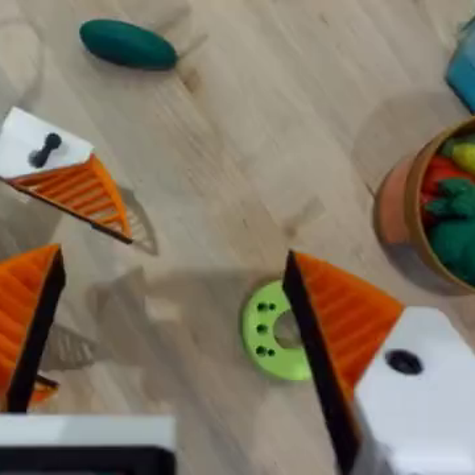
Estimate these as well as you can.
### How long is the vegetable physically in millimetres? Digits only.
92

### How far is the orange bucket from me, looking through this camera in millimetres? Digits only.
371

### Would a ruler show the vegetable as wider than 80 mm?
no

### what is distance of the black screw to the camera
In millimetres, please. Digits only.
270

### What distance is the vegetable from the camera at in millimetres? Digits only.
429

